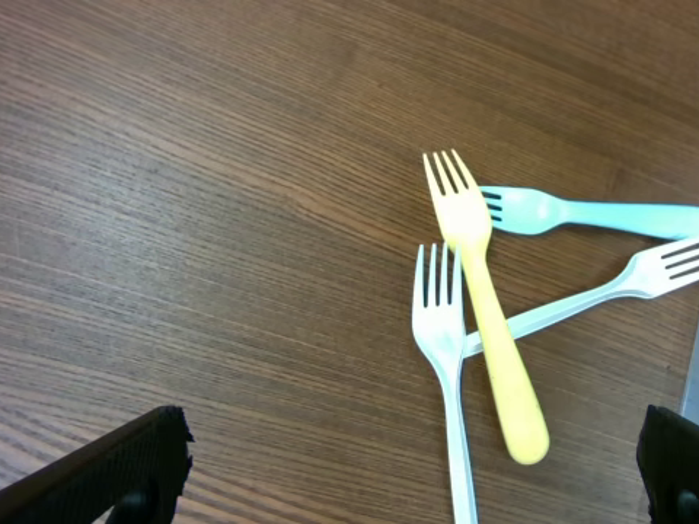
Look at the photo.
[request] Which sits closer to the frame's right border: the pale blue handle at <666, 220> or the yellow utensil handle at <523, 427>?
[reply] the pale blue handle
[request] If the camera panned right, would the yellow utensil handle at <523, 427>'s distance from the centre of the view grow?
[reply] no
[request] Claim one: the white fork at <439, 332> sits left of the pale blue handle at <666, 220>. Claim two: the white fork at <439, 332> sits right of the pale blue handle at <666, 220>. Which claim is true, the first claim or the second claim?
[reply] the first claim
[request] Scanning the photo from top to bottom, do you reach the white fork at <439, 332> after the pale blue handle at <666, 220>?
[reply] yes
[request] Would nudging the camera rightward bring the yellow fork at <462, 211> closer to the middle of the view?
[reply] yes
